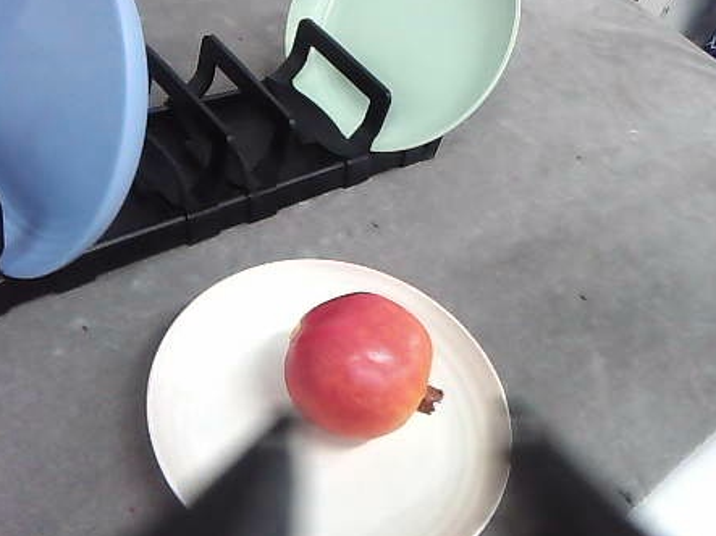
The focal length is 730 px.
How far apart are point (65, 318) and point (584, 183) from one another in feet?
1.481

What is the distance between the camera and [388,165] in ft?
1.944

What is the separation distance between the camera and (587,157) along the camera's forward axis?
69.2cm

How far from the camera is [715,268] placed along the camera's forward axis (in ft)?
2.048

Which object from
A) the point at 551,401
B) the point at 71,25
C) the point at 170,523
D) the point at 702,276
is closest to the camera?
the point at 170,523

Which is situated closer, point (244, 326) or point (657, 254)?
point (244, 326)

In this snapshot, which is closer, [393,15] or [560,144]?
[393,15]

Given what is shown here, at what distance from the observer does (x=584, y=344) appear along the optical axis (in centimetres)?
52.1

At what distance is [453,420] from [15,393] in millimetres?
239

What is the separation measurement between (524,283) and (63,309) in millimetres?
316

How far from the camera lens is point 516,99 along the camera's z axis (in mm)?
727

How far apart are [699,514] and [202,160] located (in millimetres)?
397

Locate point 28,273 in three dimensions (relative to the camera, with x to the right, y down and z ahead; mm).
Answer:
(-173, 3, 400)

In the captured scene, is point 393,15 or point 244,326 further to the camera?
point 393,15

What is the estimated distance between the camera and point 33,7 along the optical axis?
1.363ft

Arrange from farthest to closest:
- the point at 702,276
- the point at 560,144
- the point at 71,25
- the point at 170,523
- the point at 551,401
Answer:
the point at 560,144
the point at 702,276
the point at 551,401
the point at 71,25
the point at 170,523

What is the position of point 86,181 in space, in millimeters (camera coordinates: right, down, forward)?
(-140, -45, 388)

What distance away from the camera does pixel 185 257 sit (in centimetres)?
48.1

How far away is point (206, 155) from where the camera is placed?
516 mm

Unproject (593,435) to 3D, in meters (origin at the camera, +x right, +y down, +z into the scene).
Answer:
(0.152, 0.108, 0.468)

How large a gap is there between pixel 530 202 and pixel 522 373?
0.187 m

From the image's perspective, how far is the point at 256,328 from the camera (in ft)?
1.466

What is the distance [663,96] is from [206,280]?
1.966 feet
